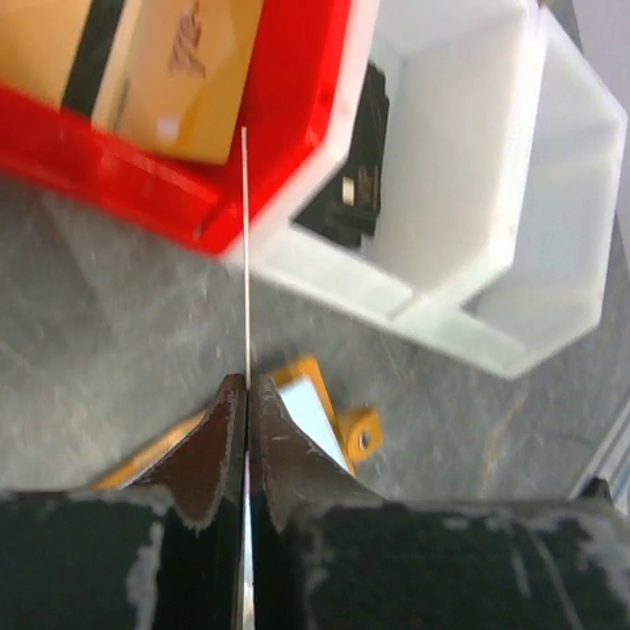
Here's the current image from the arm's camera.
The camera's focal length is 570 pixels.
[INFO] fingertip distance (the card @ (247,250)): 0.087 meters.
